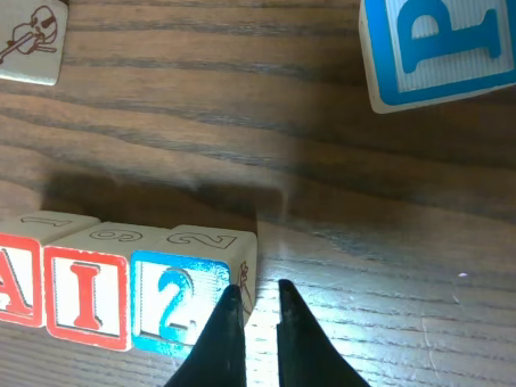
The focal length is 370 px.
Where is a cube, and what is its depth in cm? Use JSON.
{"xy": [5, 245], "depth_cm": 11.3}
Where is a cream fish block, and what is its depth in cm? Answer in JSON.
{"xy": [199, 261], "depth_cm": 9.7}
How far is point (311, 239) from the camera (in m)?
0.12
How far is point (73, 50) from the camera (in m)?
0.13
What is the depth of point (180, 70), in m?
0.12
